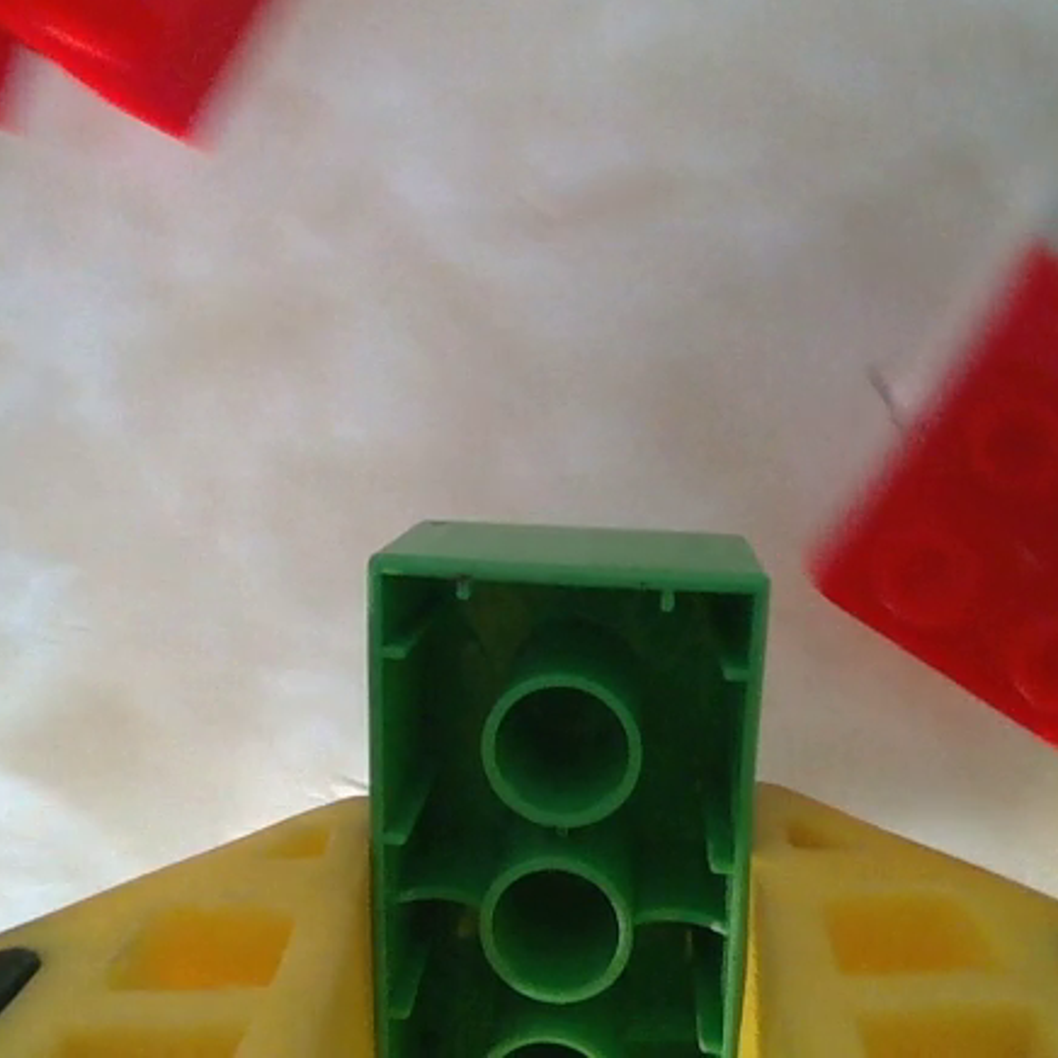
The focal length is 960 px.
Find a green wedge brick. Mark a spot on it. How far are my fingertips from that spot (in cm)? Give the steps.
Where the fingertips would meet: at (536, 846), depth ≈ 9.3 cm
Green wedge brick: at (564, 675), depth ≈ 7.3 cm
Forward = object depth − fingertip depth = 7.3 − 9.3 = -2.0 cm
Right of the fingertips ≈ 0.2 cm
Down from the fingertips ≈ -2.1 cm
Distance = √(forward² + right² + down²) = √((-2.0)² + 0.2² + (-2.1)²) = 2.9 cm
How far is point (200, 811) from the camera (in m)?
0.142
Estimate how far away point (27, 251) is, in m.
0.142
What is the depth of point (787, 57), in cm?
11.8
